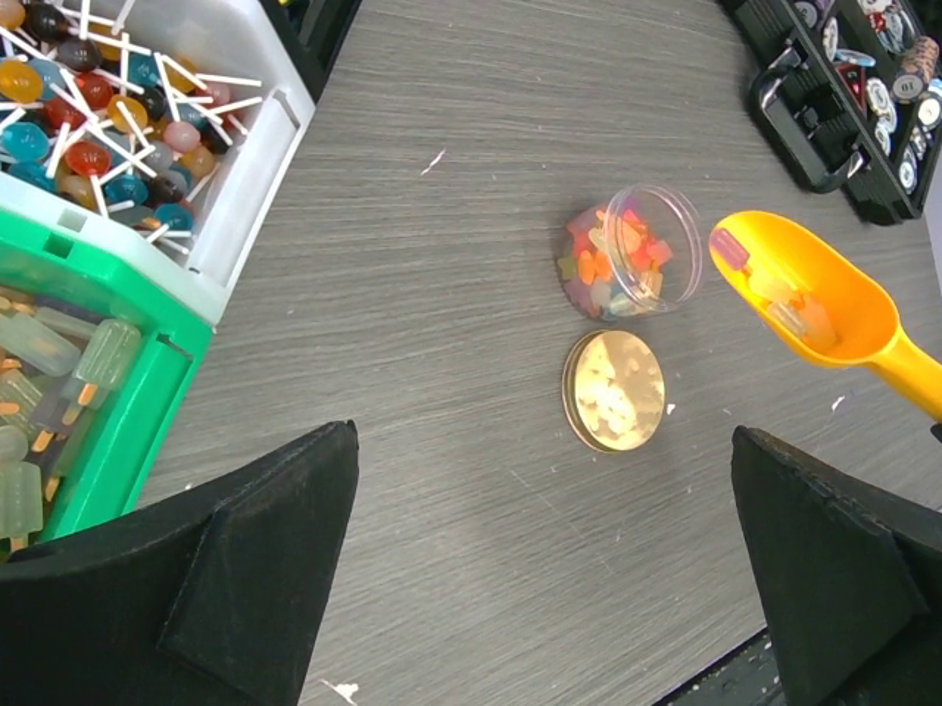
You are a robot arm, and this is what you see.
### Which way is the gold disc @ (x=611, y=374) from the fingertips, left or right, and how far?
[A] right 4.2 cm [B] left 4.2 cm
[A]

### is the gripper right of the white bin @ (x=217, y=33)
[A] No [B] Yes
[B]

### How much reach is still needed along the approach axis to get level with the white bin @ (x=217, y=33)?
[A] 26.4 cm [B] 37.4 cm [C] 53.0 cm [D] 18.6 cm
[D]

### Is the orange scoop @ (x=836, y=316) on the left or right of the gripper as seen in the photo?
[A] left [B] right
[B]

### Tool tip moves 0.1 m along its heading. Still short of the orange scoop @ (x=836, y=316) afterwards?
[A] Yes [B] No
[A]

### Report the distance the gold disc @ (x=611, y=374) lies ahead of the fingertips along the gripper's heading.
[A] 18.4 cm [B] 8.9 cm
[A]

